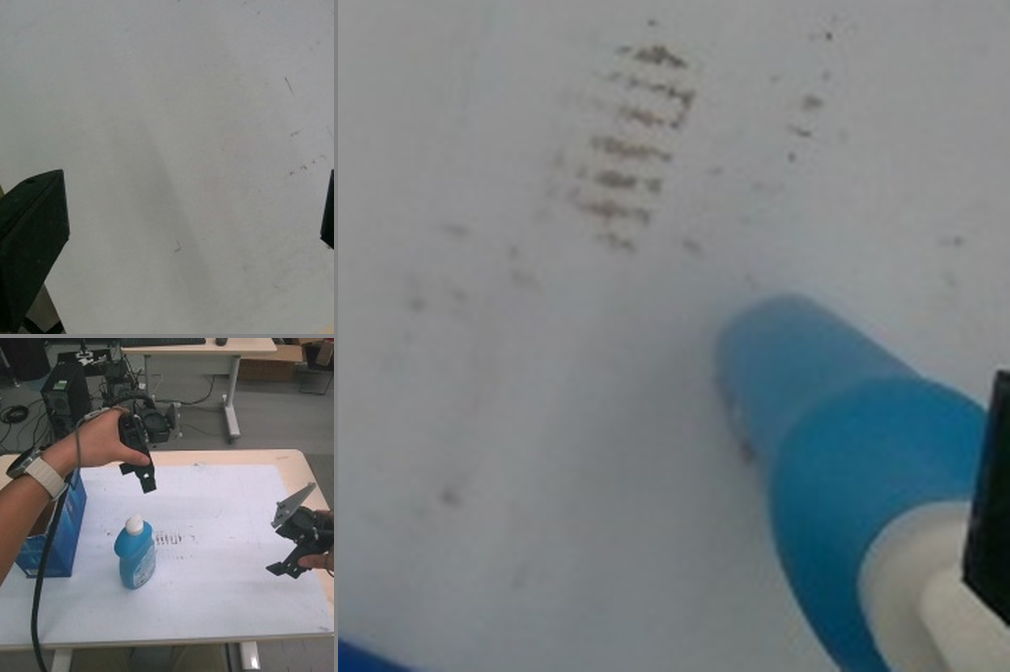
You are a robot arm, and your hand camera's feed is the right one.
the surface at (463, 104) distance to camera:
33 cm
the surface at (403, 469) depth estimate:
35 cm
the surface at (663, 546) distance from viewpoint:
36 cm
